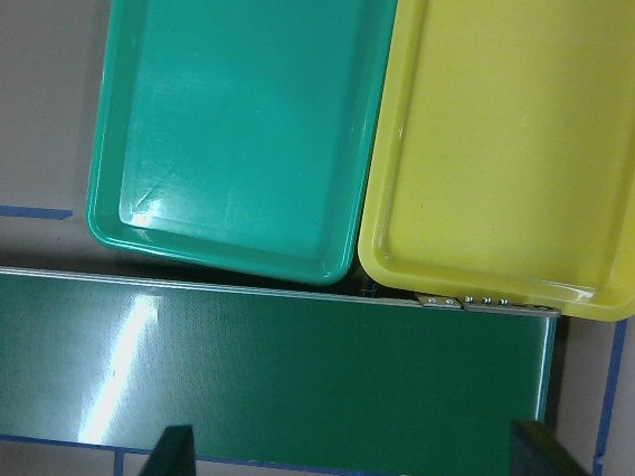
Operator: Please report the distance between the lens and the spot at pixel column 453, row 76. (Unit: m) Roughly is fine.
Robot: The depth is 0.48 m.
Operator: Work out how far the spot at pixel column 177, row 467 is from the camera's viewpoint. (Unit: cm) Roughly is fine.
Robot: Estimated at 13 cm.
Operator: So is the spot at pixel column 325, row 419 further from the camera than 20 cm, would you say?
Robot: yes
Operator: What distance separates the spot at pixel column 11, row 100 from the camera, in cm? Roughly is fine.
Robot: Depth: 50 cm.
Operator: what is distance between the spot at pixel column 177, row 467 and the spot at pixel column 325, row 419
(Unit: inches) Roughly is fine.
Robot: The distance is about 13 in.
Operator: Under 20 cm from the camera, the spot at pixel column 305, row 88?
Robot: no
